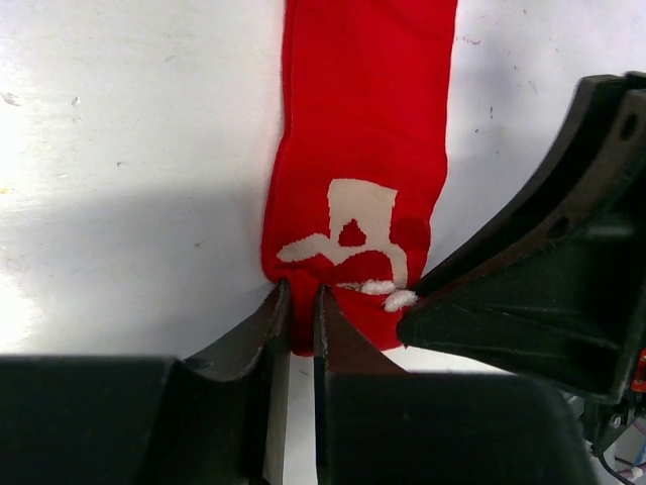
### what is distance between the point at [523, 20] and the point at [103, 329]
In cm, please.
about 26 cm

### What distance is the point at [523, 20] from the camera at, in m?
about 0.22 m

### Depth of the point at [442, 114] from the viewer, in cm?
about 19 cm

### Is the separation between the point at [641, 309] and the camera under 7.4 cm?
no

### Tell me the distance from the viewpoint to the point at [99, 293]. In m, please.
about 0.12 m

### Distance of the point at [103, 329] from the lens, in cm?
about 12 cm

